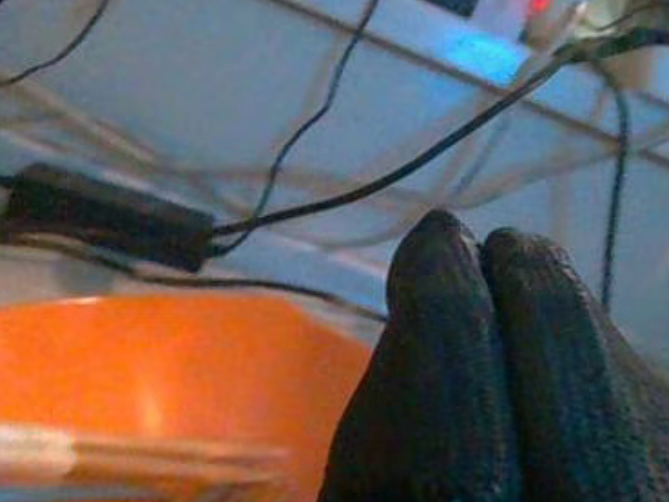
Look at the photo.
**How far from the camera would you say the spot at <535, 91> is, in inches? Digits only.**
20.1

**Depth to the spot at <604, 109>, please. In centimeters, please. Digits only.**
51.1

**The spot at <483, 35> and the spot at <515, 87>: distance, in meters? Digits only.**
0.044

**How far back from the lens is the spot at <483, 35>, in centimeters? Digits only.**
50.3

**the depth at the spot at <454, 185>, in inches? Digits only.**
21.2

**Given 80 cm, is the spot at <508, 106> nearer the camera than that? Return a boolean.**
true

